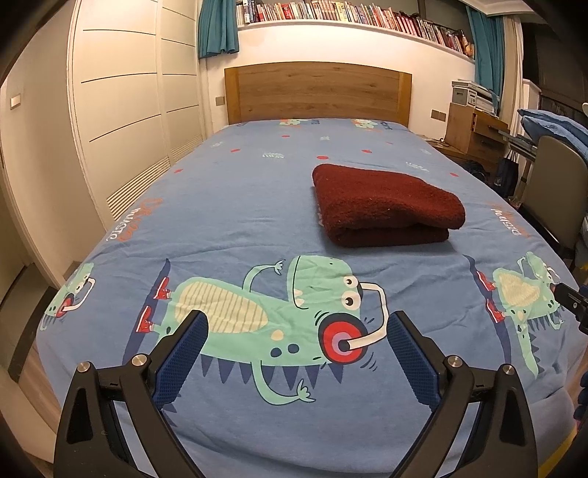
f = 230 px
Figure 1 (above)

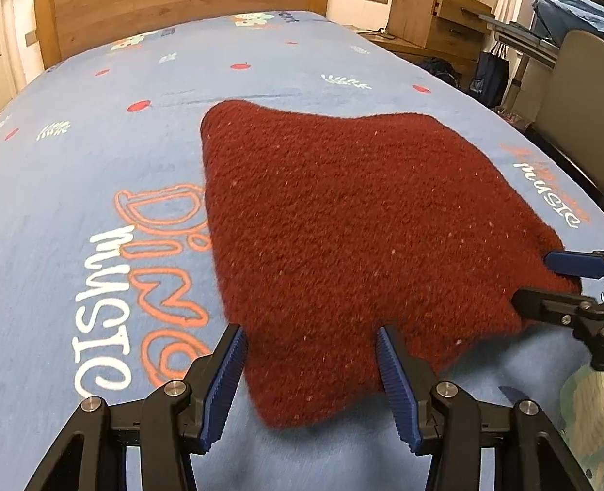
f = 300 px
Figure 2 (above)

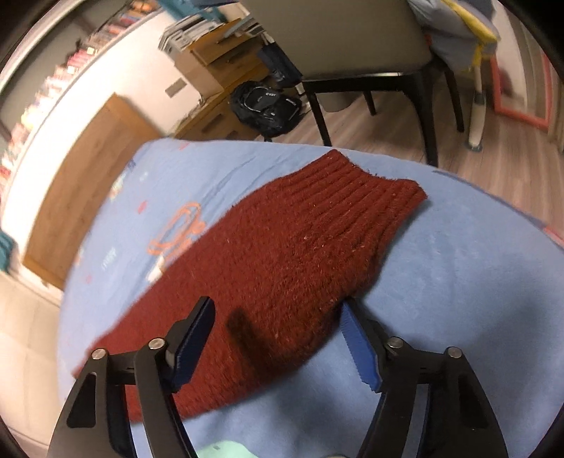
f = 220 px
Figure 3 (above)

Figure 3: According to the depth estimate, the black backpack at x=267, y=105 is 117 centimetres from the camera.
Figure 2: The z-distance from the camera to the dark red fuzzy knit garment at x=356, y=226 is 14 centimetres.
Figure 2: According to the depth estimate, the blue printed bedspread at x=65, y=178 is 26 centimetres from the camera.
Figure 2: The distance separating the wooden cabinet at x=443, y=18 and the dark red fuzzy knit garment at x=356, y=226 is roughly 169 centimetres.
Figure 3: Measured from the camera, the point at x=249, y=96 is 119 centimetres away.
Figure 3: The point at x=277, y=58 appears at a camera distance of 110 centimetres.
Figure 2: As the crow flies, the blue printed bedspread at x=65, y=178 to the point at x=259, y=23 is 108 centimetres.
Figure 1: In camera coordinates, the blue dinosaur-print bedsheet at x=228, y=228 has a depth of 38 centimetres.
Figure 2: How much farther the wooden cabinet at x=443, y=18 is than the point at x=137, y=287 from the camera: 93 centimetres.
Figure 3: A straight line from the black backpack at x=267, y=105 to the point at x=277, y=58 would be 37 centimetres long.
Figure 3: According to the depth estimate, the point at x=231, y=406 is 9 centimetres from the camera.
